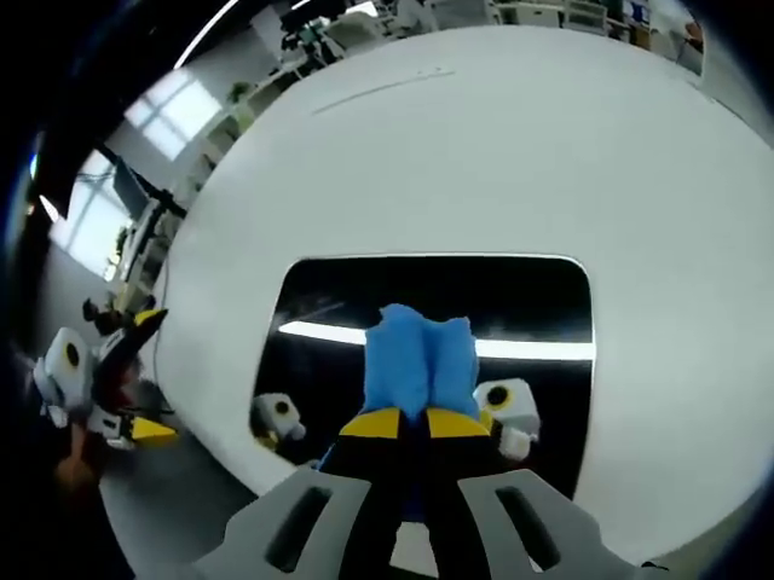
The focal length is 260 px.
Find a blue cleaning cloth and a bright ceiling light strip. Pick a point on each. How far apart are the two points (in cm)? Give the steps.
Blue cleaning cloth: at (420, 359), depth ≈ 11.1 cm
Bright ceiling light strip: at (487, 349), depth ≈ 12.9 cm
Difference in the image plane ≈ 3.8 cm
Depth difference = 12.9 − 11.1 = 1.8 cm
Distance = √(difference in the image plane² + depth difference²) = √(3.8² + 1.8²) = 4.2 cm
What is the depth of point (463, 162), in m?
0.200
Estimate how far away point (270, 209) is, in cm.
28.8
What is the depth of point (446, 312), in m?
0.146
